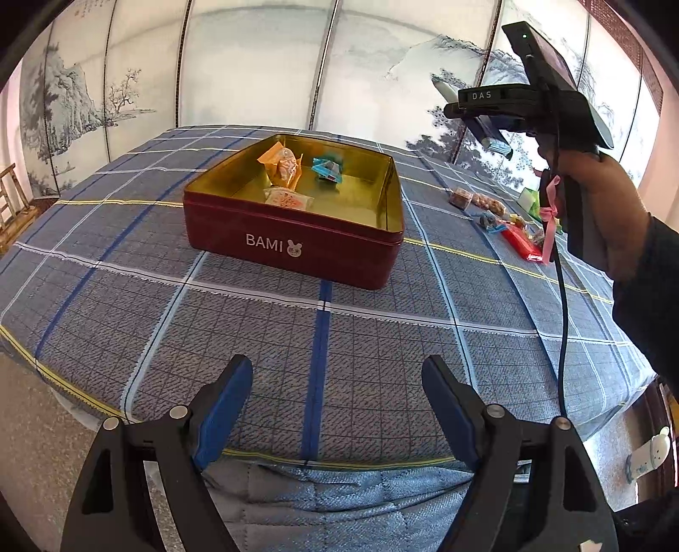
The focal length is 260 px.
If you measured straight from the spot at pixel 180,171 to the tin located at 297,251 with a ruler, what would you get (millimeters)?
280 millimeters

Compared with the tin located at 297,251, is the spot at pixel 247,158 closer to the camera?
Nope

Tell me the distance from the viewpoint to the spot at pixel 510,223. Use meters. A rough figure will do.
0.37 meters

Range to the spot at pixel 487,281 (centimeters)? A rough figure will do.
25 centimeters

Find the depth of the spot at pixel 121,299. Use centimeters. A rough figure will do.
14 centimeters

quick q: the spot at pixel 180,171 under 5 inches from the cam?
Nope

